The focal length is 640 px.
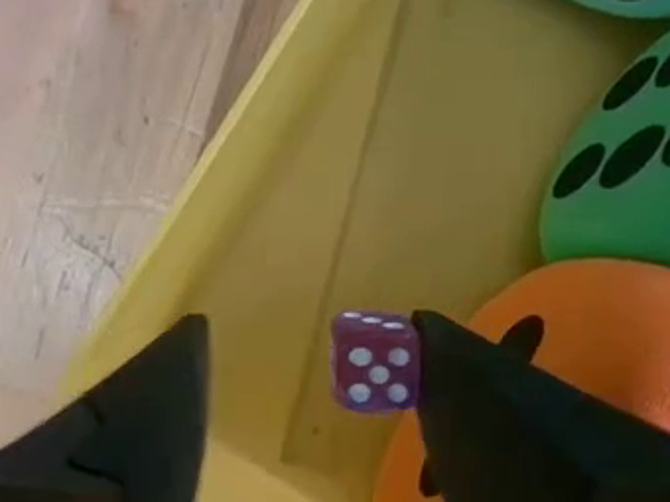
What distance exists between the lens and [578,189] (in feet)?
0.54

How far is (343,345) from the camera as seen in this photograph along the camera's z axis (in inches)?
4.12

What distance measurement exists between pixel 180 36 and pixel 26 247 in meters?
0.07

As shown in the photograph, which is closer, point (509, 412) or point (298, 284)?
point (509, 412)

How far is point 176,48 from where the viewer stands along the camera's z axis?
17.7 cm

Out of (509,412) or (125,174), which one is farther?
(125,174)

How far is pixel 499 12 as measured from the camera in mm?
198

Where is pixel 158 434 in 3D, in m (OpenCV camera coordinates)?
(-0.019, 0.020, 0.069)

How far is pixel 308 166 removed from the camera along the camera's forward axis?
0.18 m

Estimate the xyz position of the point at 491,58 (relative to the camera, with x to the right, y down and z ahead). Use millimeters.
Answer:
(45, -57, 196)

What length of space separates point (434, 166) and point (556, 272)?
0.05 metres

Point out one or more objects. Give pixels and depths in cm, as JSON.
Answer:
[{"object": "small purple die", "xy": [375, 363], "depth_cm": 10.4}, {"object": "orange die", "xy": [661, 380], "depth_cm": 10.9}]

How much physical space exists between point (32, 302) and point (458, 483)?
120mm

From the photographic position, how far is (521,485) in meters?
0.07

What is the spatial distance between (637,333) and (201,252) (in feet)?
0.32

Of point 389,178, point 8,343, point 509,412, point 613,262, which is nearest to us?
point 509,412

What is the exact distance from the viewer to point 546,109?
0.20 metres

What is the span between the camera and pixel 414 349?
0.10 meters
